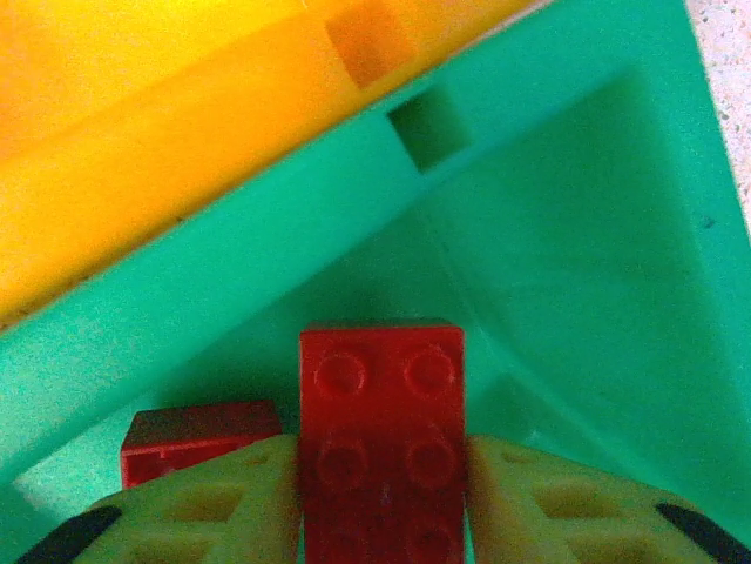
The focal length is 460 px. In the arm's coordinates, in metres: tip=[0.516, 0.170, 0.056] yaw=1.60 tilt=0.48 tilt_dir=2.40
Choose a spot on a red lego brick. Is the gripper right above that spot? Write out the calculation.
Red lego brick: at (381, 445)
Spot straight below the gripper: (384, 457)
Offset right in the picture ≈ -0.003 m
Offset up in the picture ≈ 0.007 m
Picture right, in the arm's axes = (cos(yaw), sin(yaw)) = (cos(1.60), sin(1.60)) = (-0.029, 1.000)
Picture up, in the arm's axes = (-sin(yaw), cos(yaw)) = (-1.000, -0.029)
Move = offset right × picture right + offset up × picture up = -0.003 × (-0.029, 1.000) + 0.007 × (-1.000, -0.029) = (-0.007, -0.003) m
Target = tip + move = (0.516, 0.170) + (-0.007, -0.003) = (0.509, 0.167) m
Distance to move = √((-0.007)² + (-0.003)²) = 0.008 m
Lined up (within 0.02 m)? 0.008 < 0.02, so yes
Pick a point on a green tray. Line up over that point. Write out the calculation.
Green tray: at (588, 236)
Spot straight below the gripper: (384, 457)
Offset right in the picture ≈ 0.026 m
Offset up in the picture ≈ 0.044 m
Picture right, in the arm's axes = (cos(yaw), sin(yaw)) = (cos(1.60), sin(1.60)) = (-0.029, 1.000)
Picture up, in the arm's axes = (-sin(yaw), cos(yaw)) = (-1.000, -0.029)
Move = offset right × picture right + offset up × picture up = 0.026 × (-0.029, 1.000) + 0.044 × (-1.000, -0.029) = (-0.045, 0.025) m
Target = tip + move = (0.516, 0.170) + (-0.045, 0.025) = (0.471, 0.195) m
Distance to move = √((-0.045)² + 0.025²) = 0.051 m
Lined up before moving (within 0.02 m)? 0.051 ≥ 0.02, so no
